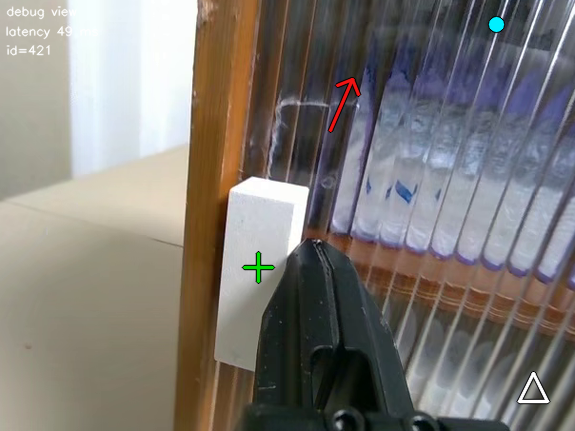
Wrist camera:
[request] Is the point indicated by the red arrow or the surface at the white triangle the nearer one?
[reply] The point indicated by the red arrow
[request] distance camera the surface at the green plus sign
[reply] Around 10.1 centimetres
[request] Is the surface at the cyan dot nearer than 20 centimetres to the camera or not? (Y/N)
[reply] Y
